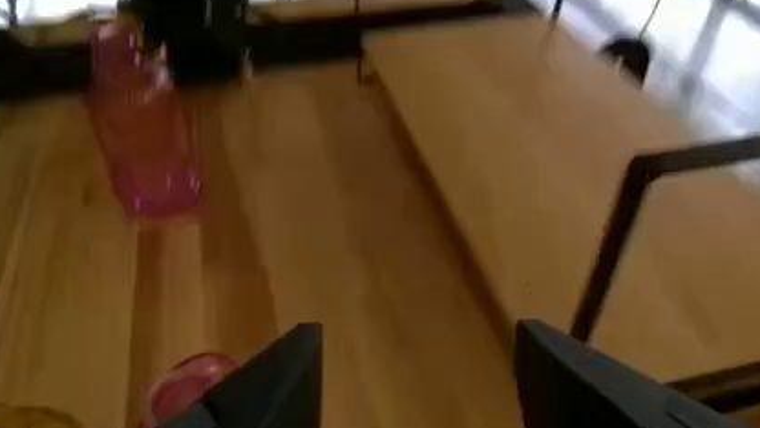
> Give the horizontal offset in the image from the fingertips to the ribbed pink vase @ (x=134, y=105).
Left by 0.163 metres.
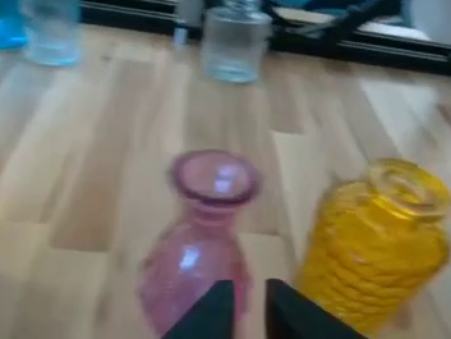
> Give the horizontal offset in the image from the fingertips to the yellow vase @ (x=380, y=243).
Right by 0.071 metres.
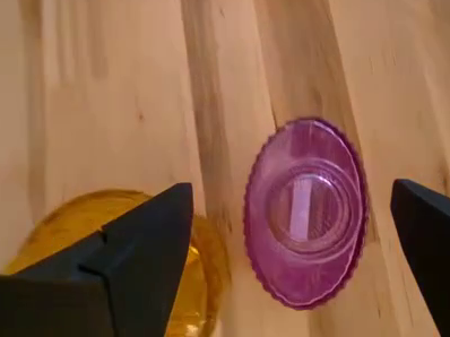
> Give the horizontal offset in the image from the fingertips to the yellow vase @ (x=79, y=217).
Left by 0.073 metres.
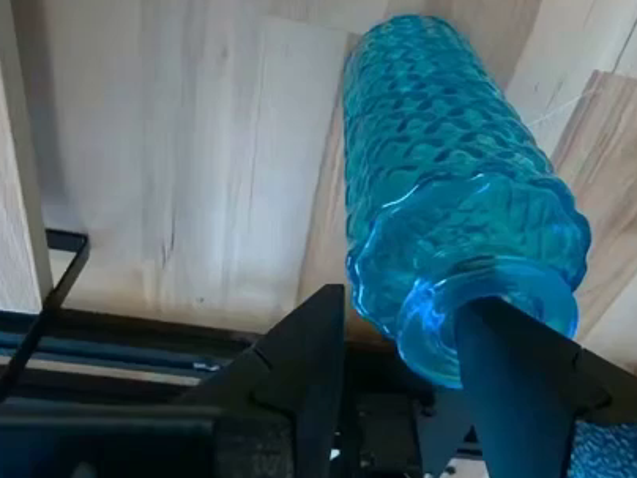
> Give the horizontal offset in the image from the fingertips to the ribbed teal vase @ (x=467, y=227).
Right by 0.010 metres.
